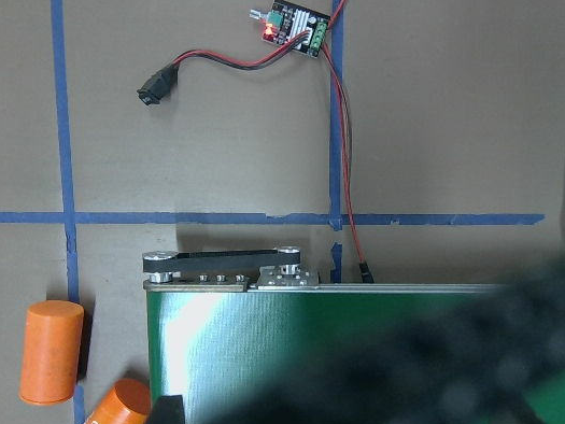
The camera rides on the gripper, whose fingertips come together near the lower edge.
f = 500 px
Input: In the wrist camera image, what side-to-side and up-down translation aligns the tool tip with the small controller board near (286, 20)? (Unit: cm) Leave out the unit. Positive means right and down.
Output: [-2.0, -19.9]
Input: Would the hand remain short of the small controller board following a 40 cm forward move along its axis? (Y/N)
Output: N.
